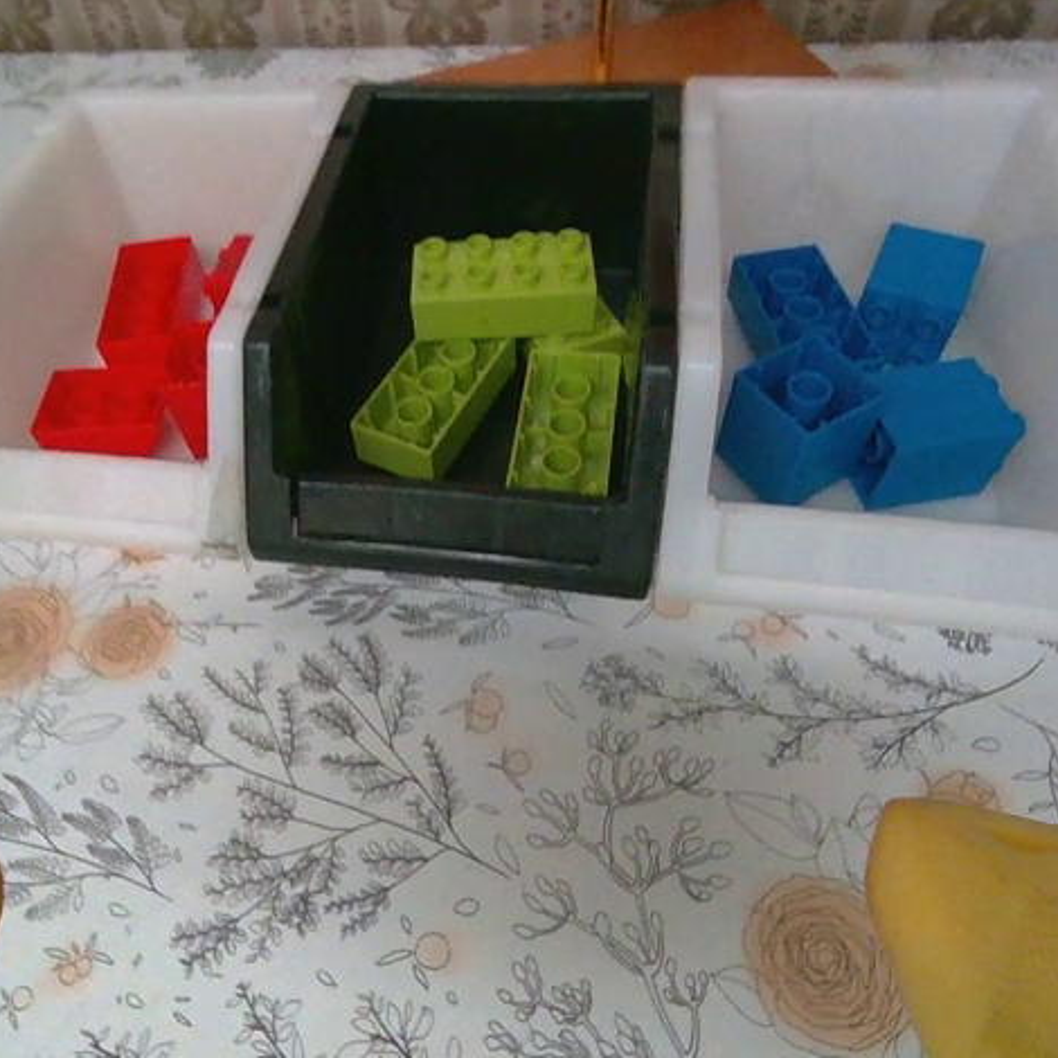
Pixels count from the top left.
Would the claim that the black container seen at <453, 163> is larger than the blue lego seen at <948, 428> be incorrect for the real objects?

No

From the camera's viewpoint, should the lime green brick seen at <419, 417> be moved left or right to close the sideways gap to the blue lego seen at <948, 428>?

Right

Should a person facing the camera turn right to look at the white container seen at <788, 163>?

No

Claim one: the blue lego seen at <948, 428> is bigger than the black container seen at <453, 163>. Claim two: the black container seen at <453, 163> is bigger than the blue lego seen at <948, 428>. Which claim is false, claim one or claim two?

Claim one

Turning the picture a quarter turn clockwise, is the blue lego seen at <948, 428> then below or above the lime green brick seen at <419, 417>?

Below

